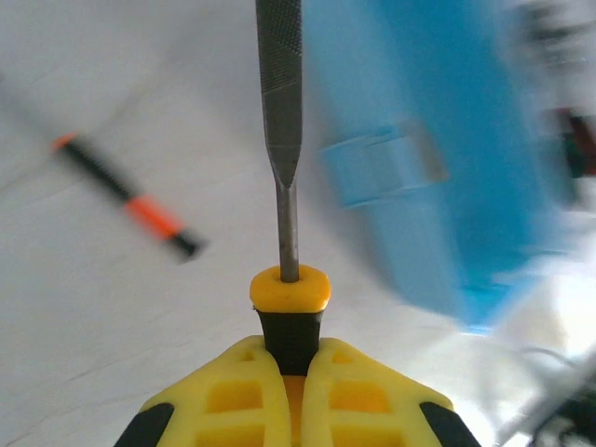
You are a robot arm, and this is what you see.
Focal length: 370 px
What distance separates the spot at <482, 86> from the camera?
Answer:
Estimated at 11.4 inches.
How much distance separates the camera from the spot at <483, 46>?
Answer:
10.8 inches or so.
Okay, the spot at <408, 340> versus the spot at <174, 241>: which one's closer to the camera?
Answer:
The spot at <174, 241>, I think.
